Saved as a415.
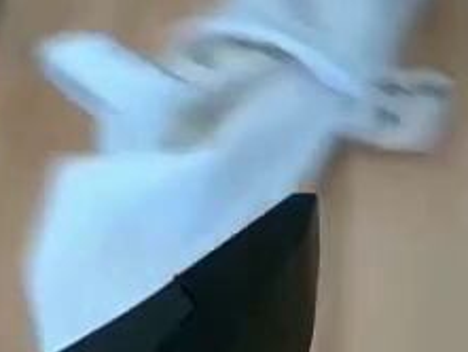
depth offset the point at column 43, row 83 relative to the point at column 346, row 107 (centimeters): 4
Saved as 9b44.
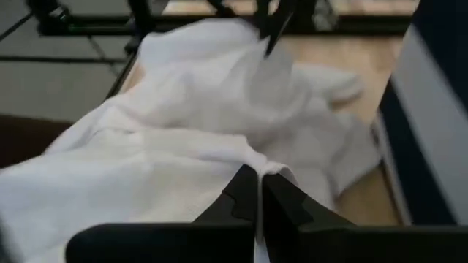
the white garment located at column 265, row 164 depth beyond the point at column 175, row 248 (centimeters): 7
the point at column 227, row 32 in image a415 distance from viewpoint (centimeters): 22
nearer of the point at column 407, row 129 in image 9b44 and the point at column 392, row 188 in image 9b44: point at column 407, row 129 in image 9b44
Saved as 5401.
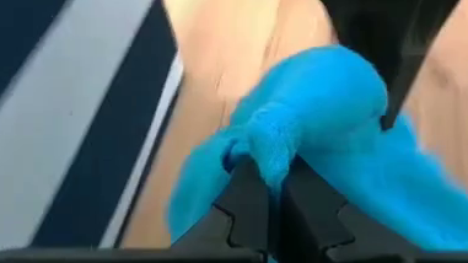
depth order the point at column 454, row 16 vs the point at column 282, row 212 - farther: point at column 454, row 16
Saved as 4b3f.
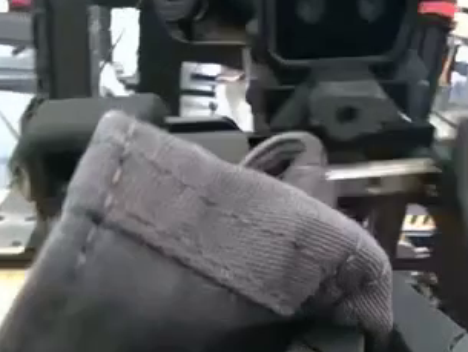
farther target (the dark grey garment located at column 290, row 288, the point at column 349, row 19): point at column 349, row 19
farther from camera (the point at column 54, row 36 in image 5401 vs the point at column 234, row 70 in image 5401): point at column 234, row 70 in image 5401
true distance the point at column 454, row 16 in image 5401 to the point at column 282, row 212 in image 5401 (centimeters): 34
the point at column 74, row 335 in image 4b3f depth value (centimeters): 8
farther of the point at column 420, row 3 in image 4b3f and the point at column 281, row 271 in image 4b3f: point at column 420, row 3 in image 4b3f
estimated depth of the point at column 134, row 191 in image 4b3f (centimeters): 8
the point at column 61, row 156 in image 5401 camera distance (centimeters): 23
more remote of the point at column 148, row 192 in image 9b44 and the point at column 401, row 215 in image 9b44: point at column 401, row 215 in image 9b44
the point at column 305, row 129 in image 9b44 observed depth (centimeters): 32
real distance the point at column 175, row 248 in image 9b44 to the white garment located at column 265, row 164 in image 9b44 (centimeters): 7
